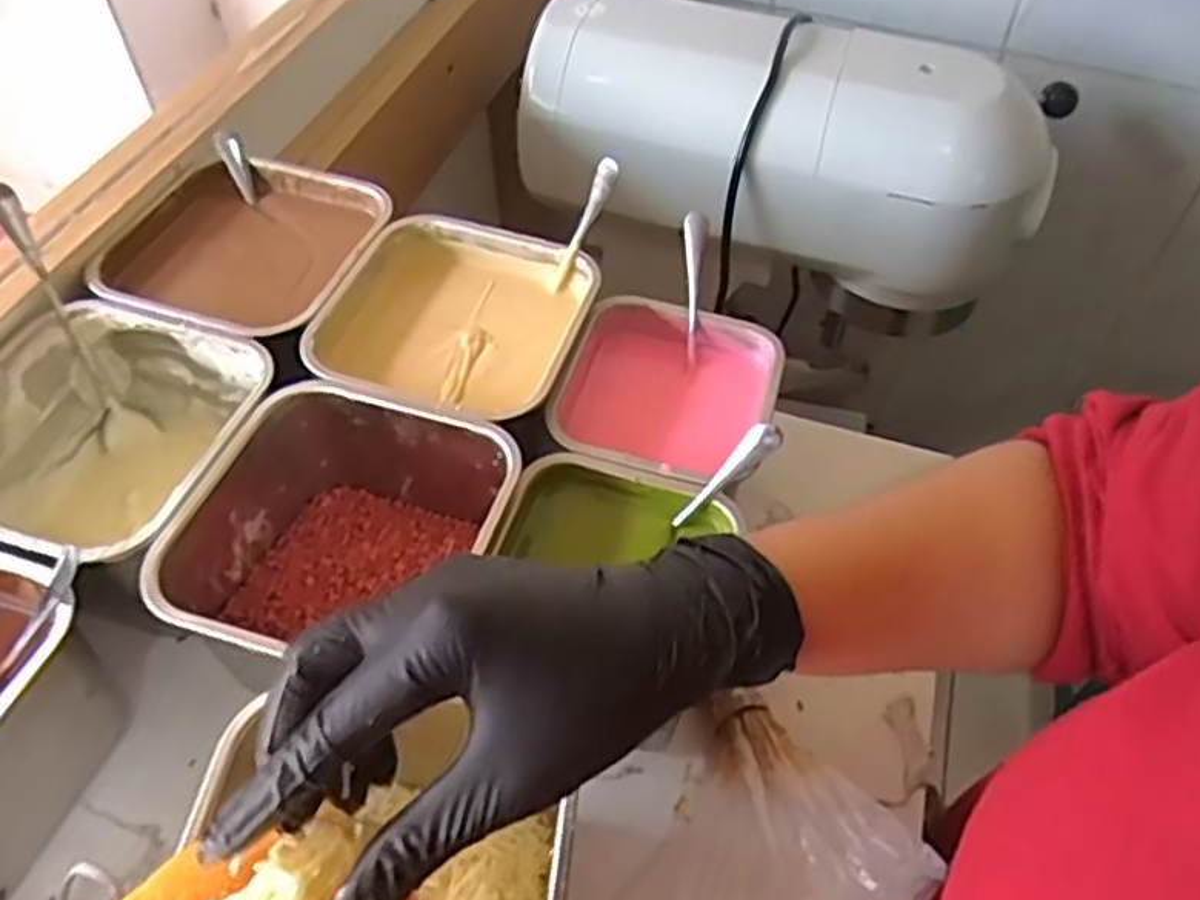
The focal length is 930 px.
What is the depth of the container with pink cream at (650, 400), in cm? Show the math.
Edge pixels: (567, 365), (773, 418)
Real span ≈ 12.4 cm
Span in the image = √((773 − 567)² + (418 − 365)²) = 213 px
Depth = focal length × real span ÷ span in the image = 930 × 12.4 ÷ 213 = 54.1 cm
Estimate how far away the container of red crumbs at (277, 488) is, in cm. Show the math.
Edge pixels: (151, 615), (503, 430)
Real span ≈ 19.6 cm
Span in the image = √((503 − 151)² + (615 − 430)²) = 398 px
Depth = focal length × real span ÷ span in the image = 930 × 19.6 ÷ 398 = 45.8 cm
